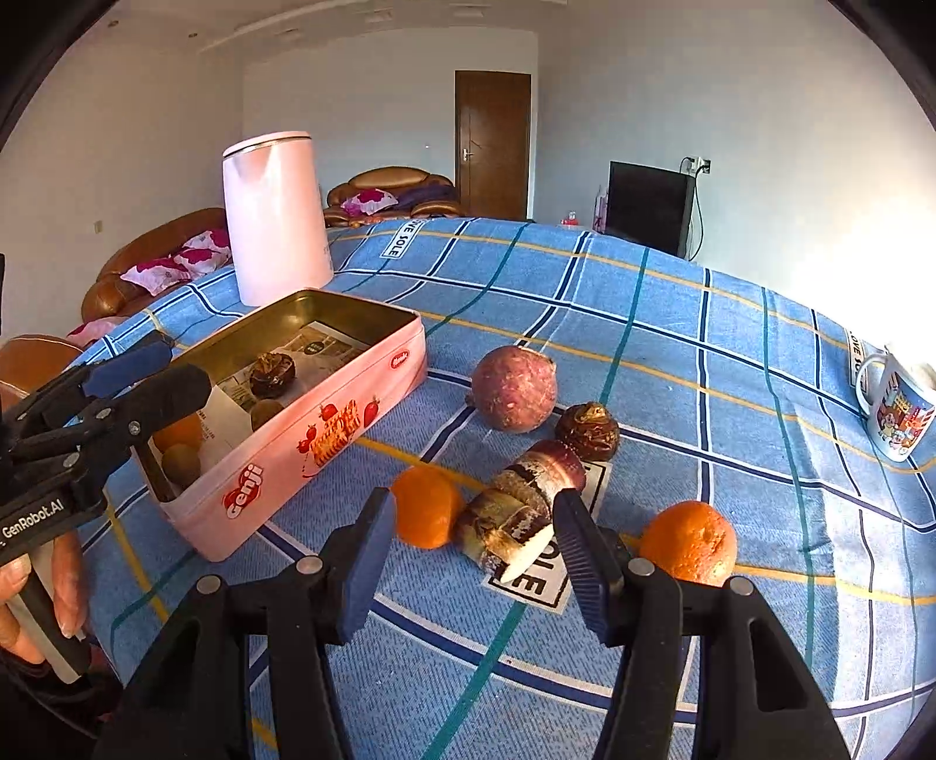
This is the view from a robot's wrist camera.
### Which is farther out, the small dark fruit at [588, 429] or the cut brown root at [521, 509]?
the small dark fruit

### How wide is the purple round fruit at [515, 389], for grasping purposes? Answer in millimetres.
roughly 50 mm

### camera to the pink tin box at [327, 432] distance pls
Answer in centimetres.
roughly 18.6 cm

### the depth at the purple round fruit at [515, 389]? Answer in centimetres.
roughly 18.7 cm

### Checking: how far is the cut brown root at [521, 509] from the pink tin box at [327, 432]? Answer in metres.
roughly 0.114 m

